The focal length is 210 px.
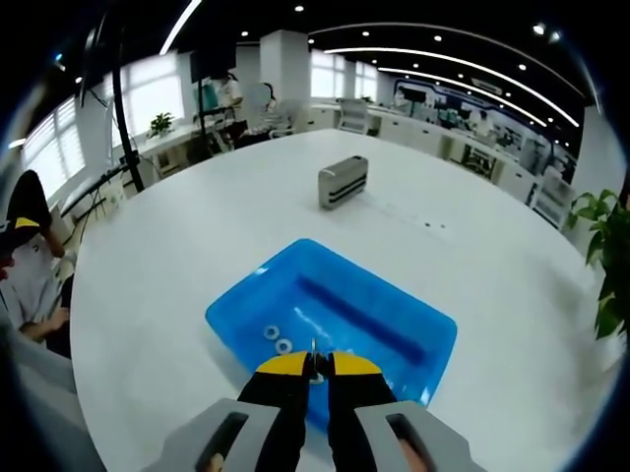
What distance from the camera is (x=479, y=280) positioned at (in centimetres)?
22.9

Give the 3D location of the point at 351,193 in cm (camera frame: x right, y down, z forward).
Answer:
(6.2, -10.5, 35.7)

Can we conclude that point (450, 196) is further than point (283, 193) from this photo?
Yes

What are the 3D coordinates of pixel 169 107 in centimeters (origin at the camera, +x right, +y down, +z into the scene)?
(-264.0, -259.9, 232.8)

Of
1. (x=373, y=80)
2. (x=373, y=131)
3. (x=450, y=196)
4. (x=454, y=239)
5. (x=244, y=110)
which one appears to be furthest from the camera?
(x=373, y=80)

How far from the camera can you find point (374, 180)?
444 millimetres

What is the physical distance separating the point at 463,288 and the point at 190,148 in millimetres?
2860

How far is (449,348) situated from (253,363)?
0.467 ft

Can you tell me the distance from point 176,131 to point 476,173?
16.712ft

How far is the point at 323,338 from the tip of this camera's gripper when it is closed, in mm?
58

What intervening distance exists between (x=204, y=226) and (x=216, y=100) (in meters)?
1.520

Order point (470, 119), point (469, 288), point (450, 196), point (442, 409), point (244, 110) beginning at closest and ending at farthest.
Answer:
point (442, 409)
point (469, 288)
point (450, 196)
point (244, 110)
point (470, 119)

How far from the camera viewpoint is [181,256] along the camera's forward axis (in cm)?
25.6

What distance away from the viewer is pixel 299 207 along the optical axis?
0.344m

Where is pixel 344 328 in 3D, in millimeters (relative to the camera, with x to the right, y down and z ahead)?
(26, 73, 188)

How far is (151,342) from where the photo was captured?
6.23 inches

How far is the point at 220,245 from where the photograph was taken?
0.275 m

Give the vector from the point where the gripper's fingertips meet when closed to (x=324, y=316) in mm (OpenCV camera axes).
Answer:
(3, 1, 73)

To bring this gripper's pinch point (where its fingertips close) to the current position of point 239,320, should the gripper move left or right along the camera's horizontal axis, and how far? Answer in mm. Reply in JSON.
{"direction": "left", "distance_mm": 72}

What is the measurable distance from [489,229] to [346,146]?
545 millimetres

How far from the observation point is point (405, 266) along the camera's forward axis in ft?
0.820

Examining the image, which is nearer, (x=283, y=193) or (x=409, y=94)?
(x=283, y=193)

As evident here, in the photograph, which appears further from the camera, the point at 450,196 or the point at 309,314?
the point at 450,196

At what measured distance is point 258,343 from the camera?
0.174m

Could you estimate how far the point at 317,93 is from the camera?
4.051 meters

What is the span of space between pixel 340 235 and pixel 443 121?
5.357 metres

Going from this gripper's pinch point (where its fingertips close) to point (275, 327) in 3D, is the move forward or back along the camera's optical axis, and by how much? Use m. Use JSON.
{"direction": "forward", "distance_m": 0.058}
